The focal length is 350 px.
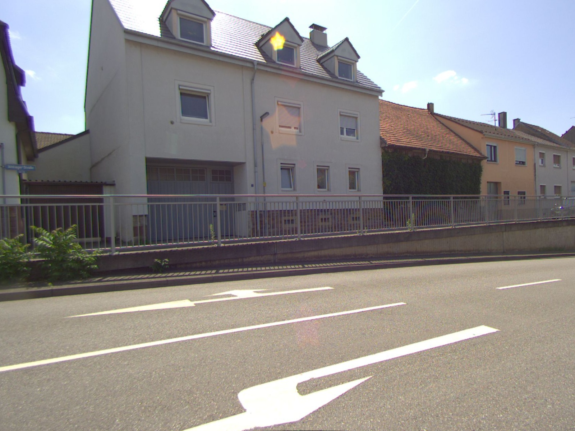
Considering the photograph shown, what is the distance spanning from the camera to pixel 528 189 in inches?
1227

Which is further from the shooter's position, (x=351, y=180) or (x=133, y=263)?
(x=351, y=180)

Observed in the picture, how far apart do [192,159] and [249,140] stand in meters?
2.79

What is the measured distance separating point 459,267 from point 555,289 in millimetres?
3479

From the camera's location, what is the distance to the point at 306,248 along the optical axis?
10663 mm

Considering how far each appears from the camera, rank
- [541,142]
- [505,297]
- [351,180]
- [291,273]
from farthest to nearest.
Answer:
[541,142] → [351,180] → [291,273] → [505,297]

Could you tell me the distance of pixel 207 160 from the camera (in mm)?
15496

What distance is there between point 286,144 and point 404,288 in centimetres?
1133

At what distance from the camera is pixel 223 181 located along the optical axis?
1744cm

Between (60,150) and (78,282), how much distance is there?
50.5 feet

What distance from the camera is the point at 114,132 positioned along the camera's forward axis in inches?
604

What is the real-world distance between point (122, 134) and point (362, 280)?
1110 centimetres

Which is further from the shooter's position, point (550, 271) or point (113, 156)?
point (113, 156)

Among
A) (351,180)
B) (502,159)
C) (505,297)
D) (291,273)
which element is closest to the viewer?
(505,297)

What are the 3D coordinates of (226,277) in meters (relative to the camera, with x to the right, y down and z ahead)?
(-1.42, 1.40, 8.44)

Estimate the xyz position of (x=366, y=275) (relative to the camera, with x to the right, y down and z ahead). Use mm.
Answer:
(2120, 1535, 9297)

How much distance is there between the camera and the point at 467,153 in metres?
25.0

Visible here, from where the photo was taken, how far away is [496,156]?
28.4 meters

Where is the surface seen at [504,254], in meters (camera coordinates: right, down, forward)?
(9.07, 1.56, 14.29)

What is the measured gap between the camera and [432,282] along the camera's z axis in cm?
838

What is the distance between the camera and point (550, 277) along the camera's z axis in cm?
923

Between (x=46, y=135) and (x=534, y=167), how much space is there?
42.9 metres

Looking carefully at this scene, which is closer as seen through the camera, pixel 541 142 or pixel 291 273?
pixel 291 273
